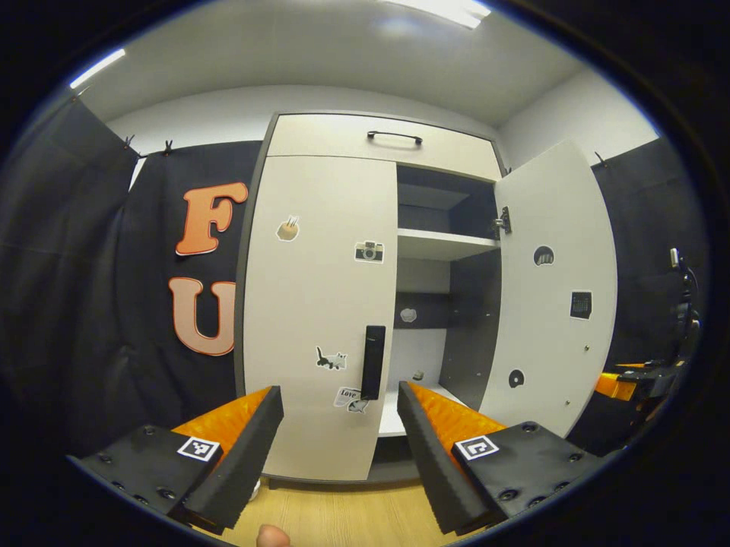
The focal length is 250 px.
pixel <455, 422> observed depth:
95 millimeters
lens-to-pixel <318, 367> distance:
386 millimeters
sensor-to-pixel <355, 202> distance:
422 millimeters
